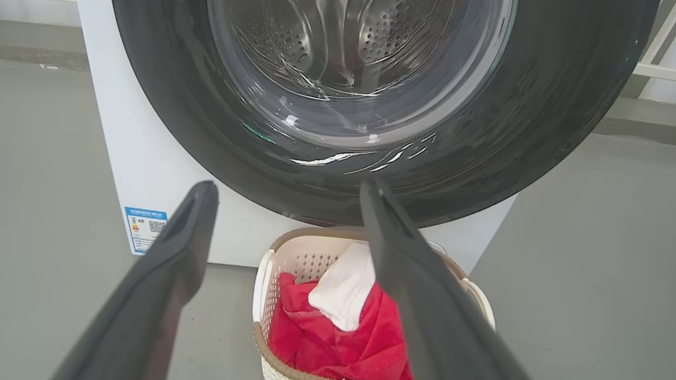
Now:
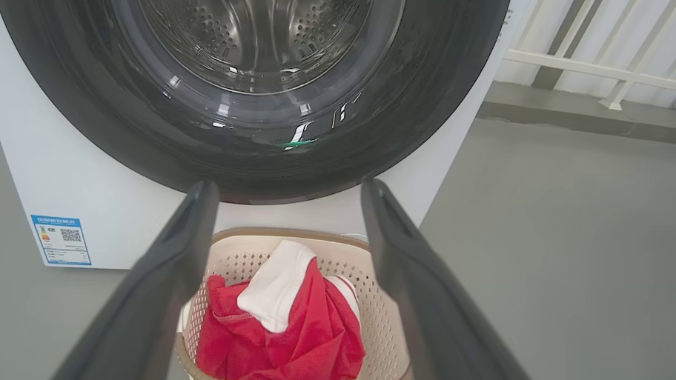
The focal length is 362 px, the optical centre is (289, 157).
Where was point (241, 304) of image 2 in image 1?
[312, 302]
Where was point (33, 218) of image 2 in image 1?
[126, 210]
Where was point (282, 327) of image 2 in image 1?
[353, 326]
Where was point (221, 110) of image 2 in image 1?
[293, 117]
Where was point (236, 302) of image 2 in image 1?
[307, 299]
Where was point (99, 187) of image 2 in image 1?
[186, 184]
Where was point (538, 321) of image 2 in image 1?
[620, 346]
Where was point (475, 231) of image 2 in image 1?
[550, 246]
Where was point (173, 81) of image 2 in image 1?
[252, 88]
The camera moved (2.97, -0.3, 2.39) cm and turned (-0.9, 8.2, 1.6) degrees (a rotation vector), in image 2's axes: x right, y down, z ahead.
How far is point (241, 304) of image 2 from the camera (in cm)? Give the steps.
In image 1: (312, 302)
Lens distortion: small
With the camera's turn undone = (312, 302) rotated by (0.9, -8.2, -1.6) degrees = (264, 296)
Parallax in x = 264 - 241 = 23 px
Pixels from centre = 264 - 289 = -25 px
Depth = (focal length * move right - pixels from centre * move ahead) / parallax = (362 * 2.97 - (-25) * 2.39) / 23 = (1075.14 - (-59.75)) / 23 = 1134.89 / 23 = 49.3 cm
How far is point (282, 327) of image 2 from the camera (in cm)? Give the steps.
In image 1: (353, 326)
Lens distortion: small
With the camera's turn undone = (353, 326) rotated by (0.9, -8.2, -1.6) degrees = (305, 315)
Parallax in x = 305 - 282 = 23 px
Pixels from centre = 305 - 289 = 16 px
Depth = (focal length * move right - pixels from centre * move ahead) / parallax = (362 * 2.97 - 16 * 2.39) / 23 = (1075.14 - 38.24) / 23 = 1036.9 / 23 = 45.1 cm
